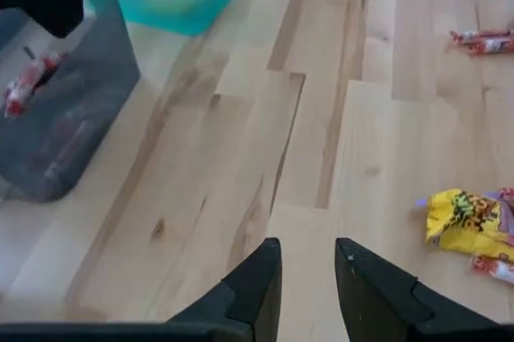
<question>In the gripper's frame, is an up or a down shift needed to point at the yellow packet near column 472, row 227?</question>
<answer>down</answer>
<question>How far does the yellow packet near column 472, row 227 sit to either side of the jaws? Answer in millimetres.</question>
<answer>127 millimetres to the right</answer>
